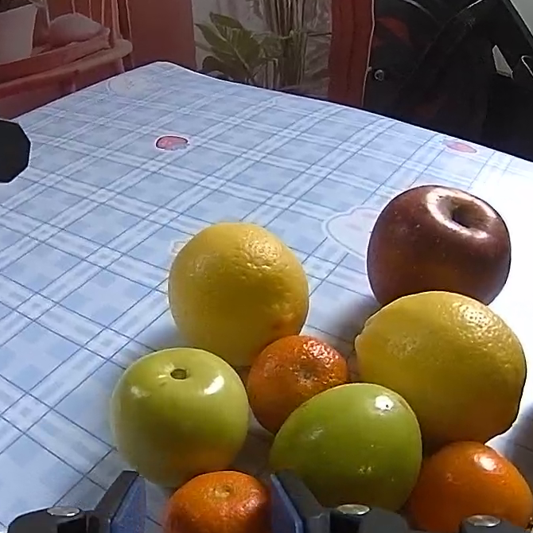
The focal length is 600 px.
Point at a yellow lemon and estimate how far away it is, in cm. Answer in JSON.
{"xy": [239, 289], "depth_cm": 21.7}
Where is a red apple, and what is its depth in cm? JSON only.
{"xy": [437, 238], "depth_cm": 22.2}
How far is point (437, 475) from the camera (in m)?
0.167
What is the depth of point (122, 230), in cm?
33.4
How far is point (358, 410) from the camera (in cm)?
16.6
